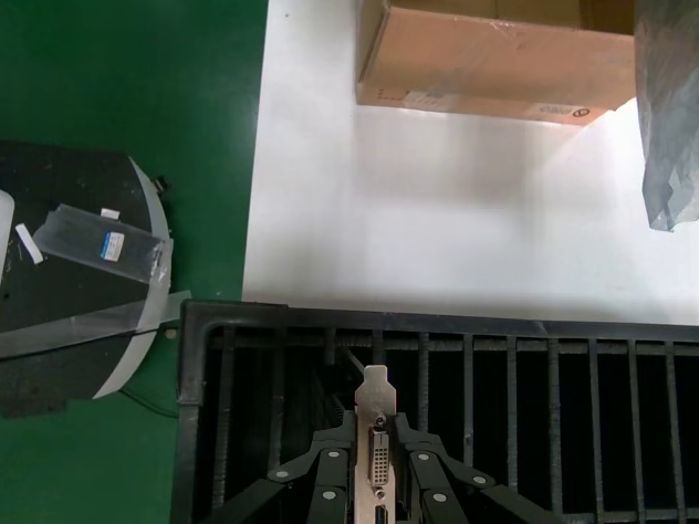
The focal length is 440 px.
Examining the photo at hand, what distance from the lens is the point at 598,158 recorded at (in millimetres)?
542

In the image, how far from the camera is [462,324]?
0.351 meters

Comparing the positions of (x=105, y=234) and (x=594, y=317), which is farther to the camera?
(x=105, y=234)

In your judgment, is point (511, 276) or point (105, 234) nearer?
point (511, 276)

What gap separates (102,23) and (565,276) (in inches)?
46.68

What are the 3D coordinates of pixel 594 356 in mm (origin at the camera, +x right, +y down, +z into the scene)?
(213, 82, 372)

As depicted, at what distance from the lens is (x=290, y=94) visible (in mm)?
482

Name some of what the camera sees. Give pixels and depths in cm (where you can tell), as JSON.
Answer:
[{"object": "green floor", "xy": [210, 218], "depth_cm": 103.7}, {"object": "silver end bracket", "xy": [377, 440]}]

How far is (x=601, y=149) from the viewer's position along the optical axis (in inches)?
21.42

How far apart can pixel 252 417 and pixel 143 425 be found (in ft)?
2.383

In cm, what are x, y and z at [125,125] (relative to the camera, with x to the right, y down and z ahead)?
(-53.3, -32.5, 102.6)

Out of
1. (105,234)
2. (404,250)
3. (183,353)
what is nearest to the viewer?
(183,353)

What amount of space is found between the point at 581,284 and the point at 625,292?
6.1 centimetres

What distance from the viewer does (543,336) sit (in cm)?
36.7

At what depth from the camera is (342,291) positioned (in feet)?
1.508

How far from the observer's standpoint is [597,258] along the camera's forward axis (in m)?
0.522

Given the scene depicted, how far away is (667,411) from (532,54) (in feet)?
1.125

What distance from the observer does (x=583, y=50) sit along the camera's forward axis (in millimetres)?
389
